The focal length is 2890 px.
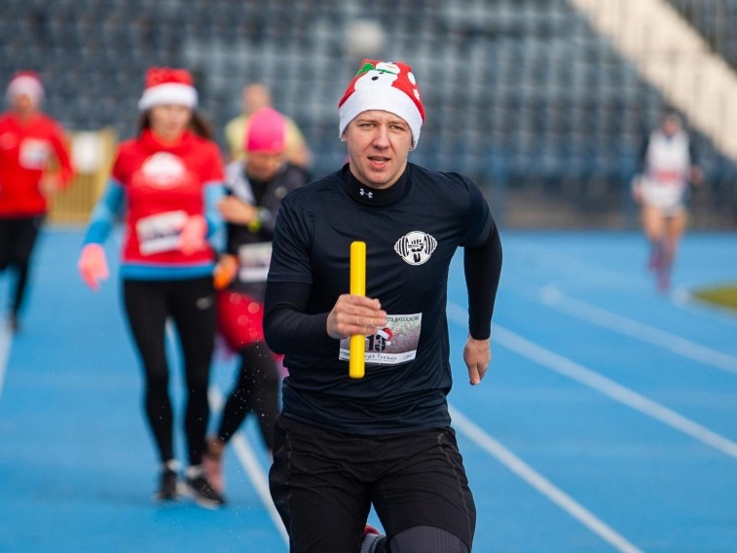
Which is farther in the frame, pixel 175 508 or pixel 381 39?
pixel 381 39

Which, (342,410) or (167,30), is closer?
(342,410)

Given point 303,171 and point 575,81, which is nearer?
point 303,171

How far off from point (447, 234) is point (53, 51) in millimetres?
47824

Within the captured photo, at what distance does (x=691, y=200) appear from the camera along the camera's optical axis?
55.9 m

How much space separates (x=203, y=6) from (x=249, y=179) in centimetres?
4301

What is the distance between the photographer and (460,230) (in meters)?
8.36

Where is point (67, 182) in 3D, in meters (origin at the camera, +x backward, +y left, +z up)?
(-28.20, 2.93, 0.92)

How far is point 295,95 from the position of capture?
5736 centimetres

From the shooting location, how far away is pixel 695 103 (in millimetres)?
59300

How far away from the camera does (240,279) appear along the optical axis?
1468cm

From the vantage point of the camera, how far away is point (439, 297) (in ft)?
27.4

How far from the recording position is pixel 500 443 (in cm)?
1792

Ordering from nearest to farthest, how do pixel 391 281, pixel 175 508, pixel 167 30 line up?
pixel 391 281
pixel 175 508
pixel 167 30

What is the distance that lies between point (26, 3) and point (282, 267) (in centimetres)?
4890

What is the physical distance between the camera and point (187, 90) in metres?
14.3

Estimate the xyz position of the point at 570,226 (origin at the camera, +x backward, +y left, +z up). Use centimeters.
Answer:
(-5465, -380, 95)

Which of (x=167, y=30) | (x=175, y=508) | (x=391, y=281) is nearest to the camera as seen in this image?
(x=391, y=281)

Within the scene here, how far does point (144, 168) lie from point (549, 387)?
857cm

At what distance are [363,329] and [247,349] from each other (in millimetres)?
7565

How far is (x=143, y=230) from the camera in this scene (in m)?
14.2

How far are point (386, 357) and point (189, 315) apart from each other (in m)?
6.19

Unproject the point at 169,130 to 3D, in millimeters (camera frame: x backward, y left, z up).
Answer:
(-14352, 985, 722)
